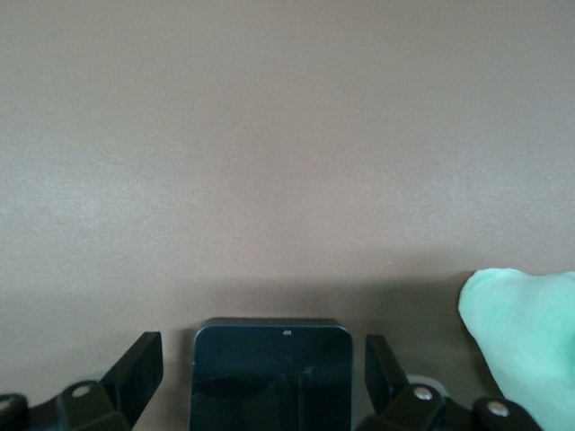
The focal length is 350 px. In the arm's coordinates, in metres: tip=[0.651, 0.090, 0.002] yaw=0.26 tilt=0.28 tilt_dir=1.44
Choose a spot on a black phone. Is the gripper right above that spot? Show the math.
Black phone: pixel (272, 358)
Where the gripper would land: (266, 343)
Error right in the picture ≈ 0.003 m
Error up in the picture ≈ -0.006 m
Picture right, in the arm's axes = (cos(yaw), sin(yaw)) = (cos(0.26), sin(0.26)) = (0.966, 0.257)
Picture up, in the arm's axes = (-sin(yaw), cos(yaw)) = (-0.257, 0.966)
Move = error right · picture right + error up · picture up = 0.003 · (0.966, 0.257) + (-0.006) · (-0.257, 0.966) = (0.004, -0.005) m
Goal = tip + move = (0.651, 0.090) + (0.004, -0.005) = (0.655, 0.085) m
Distance to move = √(0.004² + (-0.005)²) = 0.006 m
Lined up (within 0.02 m)? 0.006 < 0.02, so yes
